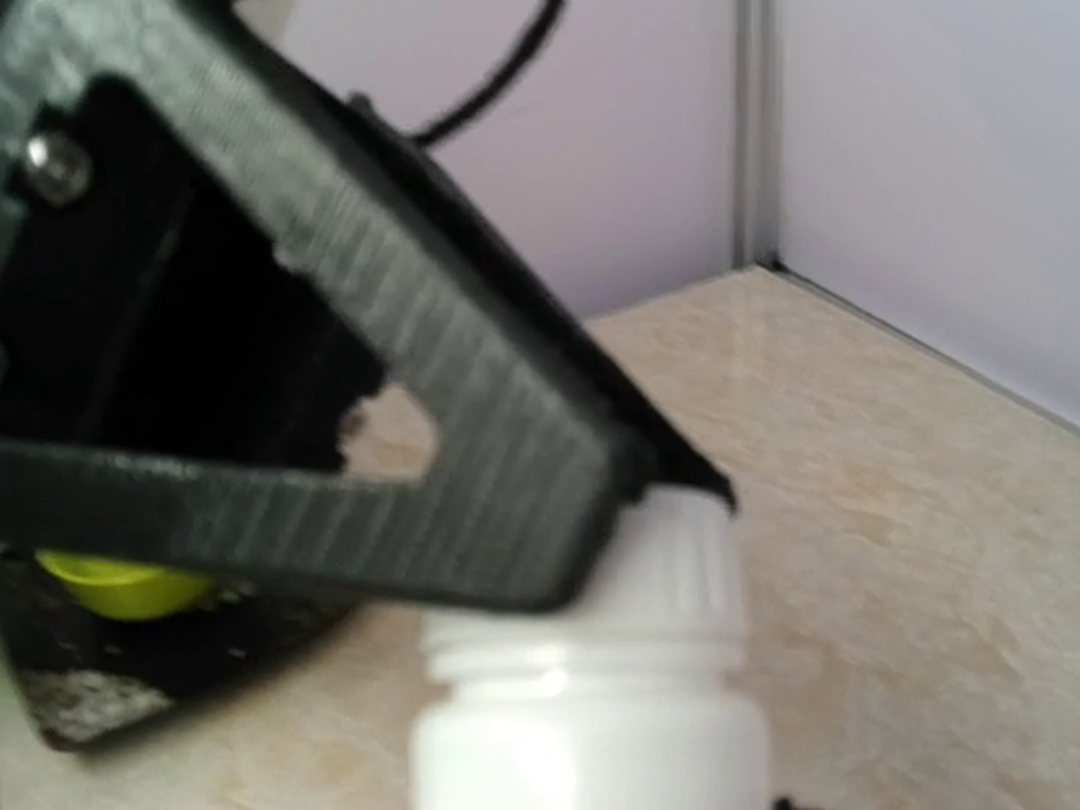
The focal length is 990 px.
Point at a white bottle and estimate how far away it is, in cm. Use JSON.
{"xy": [599, 704], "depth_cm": 7.4}
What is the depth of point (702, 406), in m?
0.719
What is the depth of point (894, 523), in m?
0.592
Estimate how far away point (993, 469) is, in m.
0.633
